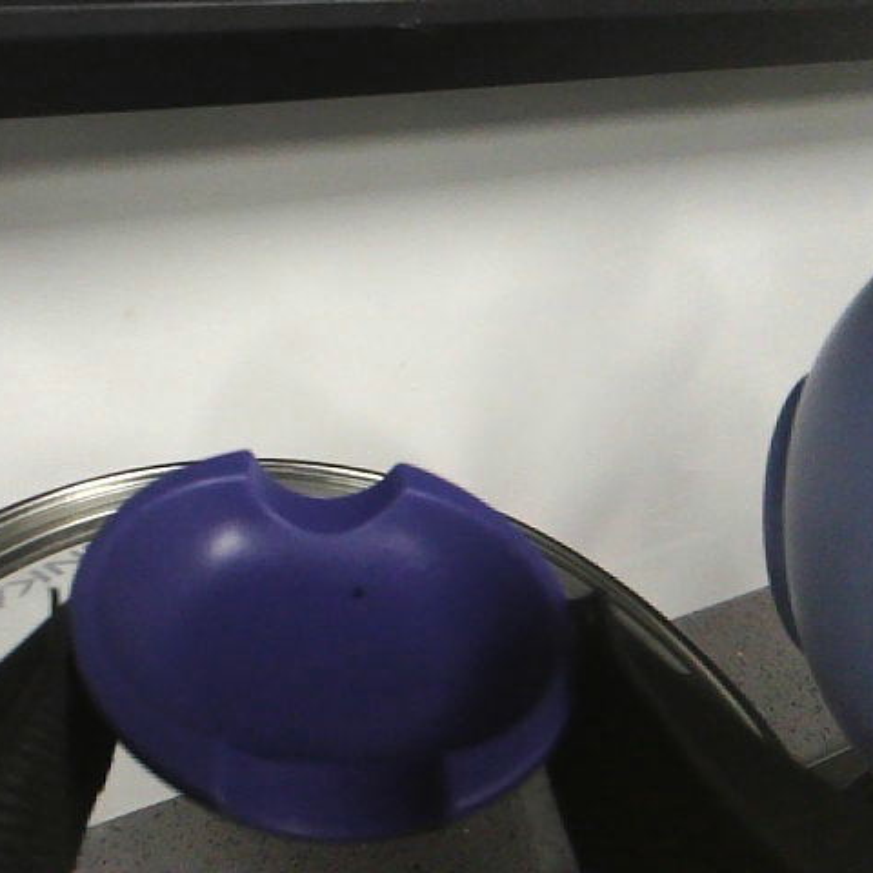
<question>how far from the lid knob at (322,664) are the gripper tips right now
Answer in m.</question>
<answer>0.005 metres.</answer>
